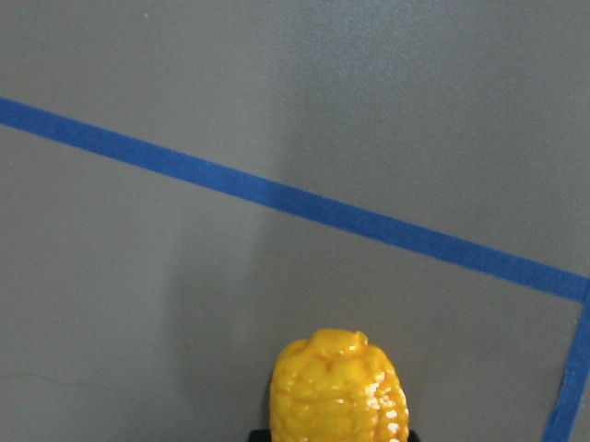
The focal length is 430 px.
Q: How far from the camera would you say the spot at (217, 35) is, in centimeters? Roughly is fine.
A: That's 17 centimeters.
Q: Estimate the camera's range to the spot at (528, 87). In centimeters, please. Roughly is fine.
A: 16 centimeters, roughly.
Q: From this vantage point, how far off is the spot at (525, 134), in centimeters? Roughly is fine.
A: I'd estimate 16 centimeters.
